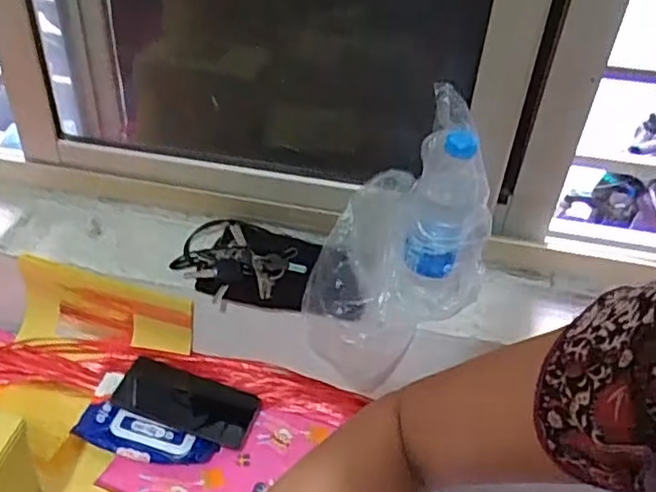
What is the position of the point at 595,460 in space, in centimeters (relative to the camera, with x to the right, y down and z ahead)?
(11.5, 9.3, 28.5)

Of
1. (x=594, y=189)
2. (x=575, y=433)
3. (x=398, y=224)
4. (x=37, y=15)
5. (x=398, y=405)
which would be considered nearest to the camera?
(x=575, y=433)

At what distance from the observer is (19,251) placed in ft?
2.613

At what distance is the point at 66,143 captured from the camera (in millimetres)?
833

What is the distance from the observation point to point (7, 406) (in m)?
0.758

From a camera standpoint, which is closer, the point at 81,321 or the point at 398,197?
the point at 398,197

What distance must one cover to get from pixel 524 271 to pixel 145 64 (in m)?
0.820

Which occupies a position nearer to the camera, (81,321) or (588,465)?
(588,465)

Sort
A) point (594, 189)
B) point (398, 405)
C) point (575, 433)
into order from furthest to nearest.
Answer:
point (594, 189)
point (398, 405)
point (575, 433)

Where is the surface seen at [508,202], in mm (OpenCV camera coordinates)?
(208, -51, 758)

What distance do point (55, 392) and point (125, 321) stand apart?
0.120m

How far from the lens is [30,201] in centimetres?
89.1

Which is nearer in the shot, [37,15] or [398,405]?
[398,405]

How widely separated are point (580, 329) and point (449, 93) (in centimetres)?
38.3

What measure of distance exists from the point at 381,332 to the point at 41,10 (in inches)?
22.31

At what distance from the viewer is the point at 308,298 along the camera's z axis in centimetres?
71.2

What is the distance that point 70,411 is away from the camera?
776 millimetres

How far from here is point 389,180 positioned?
73.0 centimetres

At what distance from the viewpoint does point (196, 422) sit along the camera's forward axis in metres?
0.942

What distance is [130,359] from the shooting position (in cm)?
80.8

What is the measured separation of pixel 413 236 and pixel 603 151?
102.4 cm

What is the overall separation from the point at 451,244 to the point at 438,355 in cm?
14.4

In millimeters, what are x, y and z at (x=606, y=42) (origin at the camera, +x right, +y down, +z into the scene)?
(260, -191, 619)
